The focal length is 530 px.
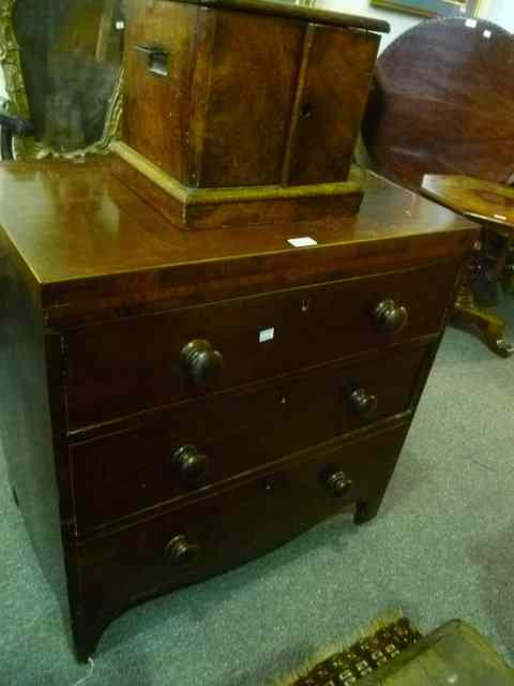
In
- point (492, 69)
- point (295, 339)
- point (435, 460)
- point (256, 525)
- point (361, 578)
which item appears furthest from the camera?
point (492, 69)

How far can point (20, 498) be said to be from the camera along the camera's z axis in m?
1.26

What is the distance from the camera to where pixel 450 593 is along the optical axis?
1393mm

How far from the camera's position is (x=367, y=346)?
1038 mm

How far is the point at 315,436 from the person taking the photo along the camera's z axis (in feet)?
3.67

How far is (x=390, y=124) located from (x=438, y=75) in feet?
0.88

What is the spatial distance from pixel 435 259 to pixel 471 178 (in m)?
1.62

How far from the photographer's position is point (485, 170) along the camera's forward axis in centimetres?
240

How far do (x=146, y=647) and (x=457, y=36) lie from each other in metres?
2.47

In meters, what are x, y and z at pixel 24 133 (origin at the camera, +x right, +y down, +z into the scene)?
(-0.67, -0.60, 1.52)

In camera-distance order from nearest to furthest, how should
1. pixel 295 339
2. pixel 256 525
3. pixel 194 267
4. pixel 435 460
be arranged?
pixel 194 267
pixel 295 339
pixel 256 525
pixel 435 460

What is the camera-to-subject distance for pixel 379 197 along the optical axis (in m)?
1.11

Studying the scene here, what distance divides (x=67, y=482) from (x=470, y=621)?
1088 mm

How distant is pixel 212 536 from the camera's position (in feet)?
3.66

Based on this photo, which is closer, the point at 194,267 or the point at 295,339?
the point at 194,267

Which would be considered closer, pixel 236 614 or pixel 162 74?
pixel 162 74

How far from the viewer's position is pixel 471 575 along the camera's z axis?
57.1 inches

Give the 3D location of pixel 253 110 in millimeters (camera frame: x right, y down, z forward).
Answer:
(-6, -356, 815)

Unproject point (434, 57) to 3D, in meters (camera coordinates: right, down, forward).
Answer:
(0.76, -1.22, 2.26)

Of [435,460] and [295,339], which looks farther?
[435,460]

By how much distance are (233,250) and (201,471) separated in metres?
0.39

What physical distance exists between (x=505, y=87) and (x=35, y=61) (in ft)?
5.99

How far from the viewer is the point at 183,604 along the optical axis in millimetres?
1284
